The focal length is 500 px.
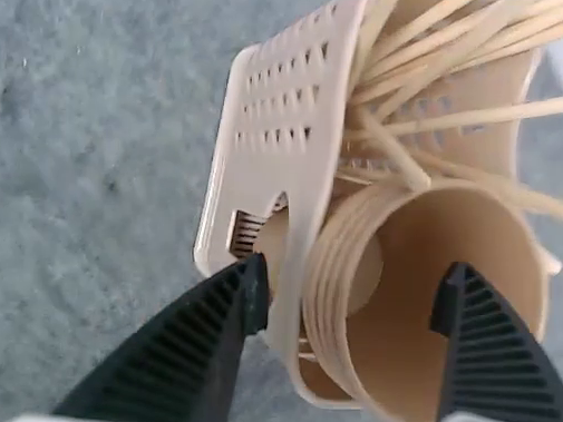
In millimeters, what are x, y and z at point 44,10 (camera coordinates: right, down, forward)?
(-120, -102, 258)

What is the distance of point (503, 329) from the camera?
10.1cm

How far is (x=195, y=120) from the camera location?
0.290 meters

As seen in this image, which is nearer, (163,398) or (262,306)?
(163,398)

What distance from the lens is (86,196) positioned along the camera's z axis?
0.275m

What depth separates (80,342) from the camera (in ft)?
0.930

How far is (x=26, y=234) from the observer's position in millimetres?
267

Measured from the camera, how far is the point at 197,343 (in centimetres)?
10.0

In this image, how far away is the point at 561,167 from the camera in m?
0.402

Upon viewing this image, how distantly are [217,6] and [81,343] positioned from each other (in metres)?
0.203

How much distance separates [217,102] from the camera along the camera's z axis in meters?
0.294

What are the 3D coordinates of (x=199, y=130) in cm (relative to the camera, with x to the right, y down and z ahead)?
(-4.8, -4.6, 29.2)

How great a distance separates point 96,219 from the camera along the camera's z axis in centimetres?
27.8

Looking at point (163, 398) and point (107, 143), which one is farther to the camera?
point (107, 143)

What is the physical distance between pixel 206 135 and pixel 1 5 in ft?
0.387

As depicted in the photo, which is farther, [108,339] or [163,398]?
[108,339]

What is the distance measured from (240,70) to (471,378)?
23.3 centimetres

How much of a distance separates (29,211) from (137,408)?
213mm

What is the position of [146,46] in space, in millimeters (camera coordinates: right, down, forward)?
(-74, -90, 277)

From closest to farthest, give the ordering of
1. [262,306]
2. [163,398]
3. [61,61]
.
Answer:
[163,398] → [262,306] → [61,61]

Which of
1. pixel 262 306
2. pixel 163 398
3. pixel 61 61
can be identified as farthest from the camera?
pixel 61 61

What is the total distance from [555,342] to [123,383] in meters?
0.426

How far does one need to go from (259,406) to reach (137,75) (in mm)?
214
